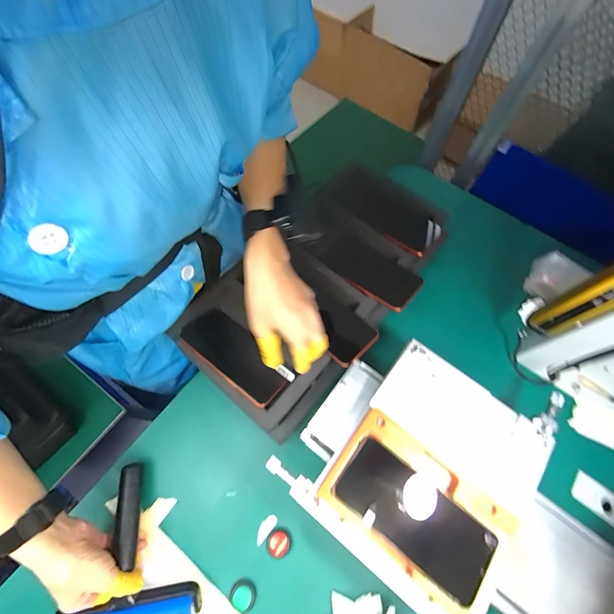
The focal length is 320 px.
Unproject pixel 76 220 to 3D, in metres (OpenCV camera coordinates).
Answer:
(-0.140, -0.052, 0.195)

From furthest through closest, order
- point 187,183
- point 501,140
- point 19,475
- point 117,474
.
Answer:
point 501,140, point 117,474, point 19,475, point 187,183

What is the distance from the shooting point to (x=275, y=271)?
0.34 meters

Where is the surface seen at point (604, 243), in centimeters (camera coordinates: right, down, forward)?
(53.0, -11.3, 57.3)

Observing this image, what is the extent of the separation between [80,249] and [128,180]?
0.06m

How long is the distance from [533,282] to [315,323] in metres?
0.43

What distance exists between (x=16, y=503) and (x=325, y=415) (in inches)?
12.73

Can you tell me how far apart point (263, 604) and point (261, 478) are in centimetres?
13.8

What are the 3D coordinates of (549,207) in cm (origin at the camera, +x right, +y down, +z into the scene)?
(47.3, -19.4, 62.7)

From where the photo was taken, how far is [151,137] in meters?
0.19

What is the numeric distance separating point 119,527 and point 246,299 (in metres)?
0.33

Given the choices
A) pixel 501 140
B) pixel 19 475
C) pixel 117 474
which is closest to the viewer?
pixel 19 475

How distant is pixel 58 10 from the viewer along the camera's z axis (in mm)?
137

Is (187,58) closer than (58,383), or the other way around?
(187,58)

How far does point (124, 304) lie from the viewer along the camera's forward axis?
0.39m

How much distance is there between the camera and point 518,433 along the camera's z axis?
0.39 metres

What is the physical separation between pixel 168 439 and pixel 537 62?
843mm

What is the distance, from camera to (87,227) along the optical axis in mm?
200

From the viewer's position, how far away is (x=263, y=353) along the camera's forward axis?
38.2 cm

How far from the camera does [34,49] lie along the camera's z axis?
0.14 metres

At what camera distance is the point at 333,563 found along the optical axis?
415 mm

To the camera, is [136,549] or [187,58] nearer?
[187,58]

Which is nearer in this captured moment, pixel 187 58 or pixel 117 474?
pixel 187 58
